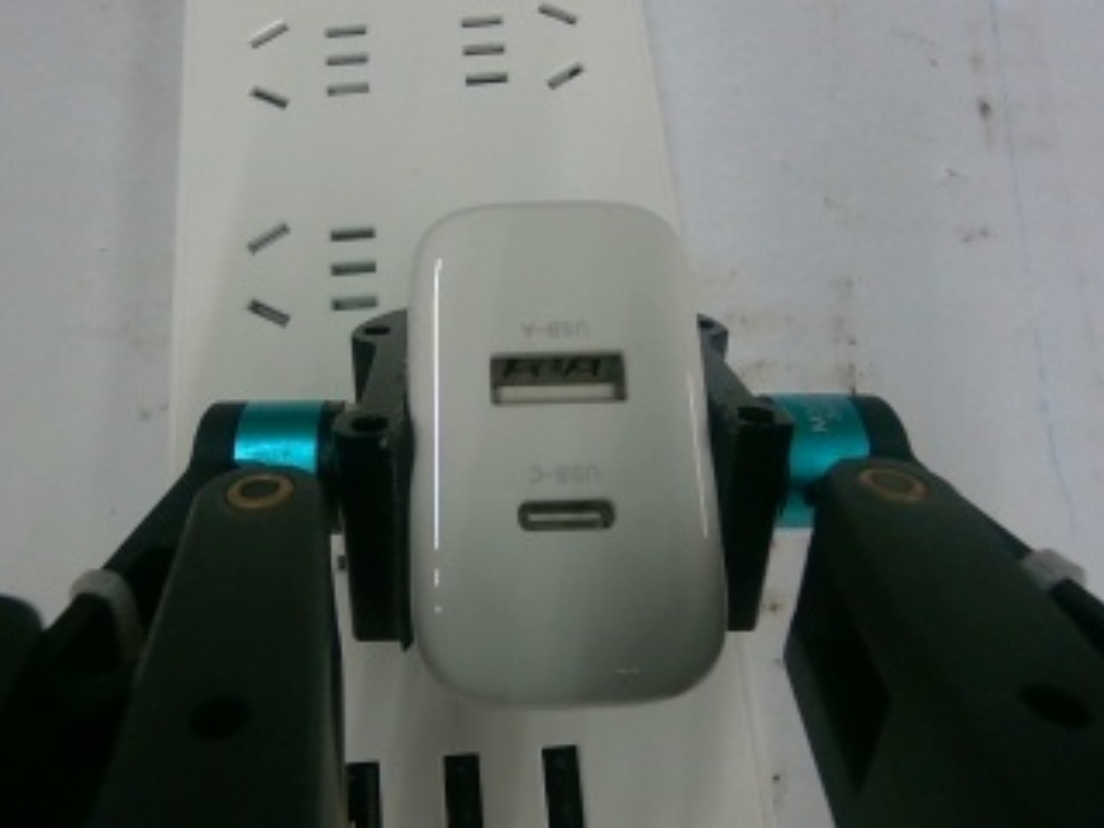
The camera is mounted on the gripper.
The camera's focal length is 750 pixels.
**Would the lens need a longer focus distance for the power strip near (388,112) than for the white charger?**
yes

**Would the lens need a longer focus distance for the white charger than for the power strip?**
no

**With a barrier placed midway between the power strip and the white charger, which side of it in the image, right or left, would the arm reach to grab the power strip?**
left

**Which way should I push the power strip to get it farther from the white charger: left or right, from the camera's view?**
left

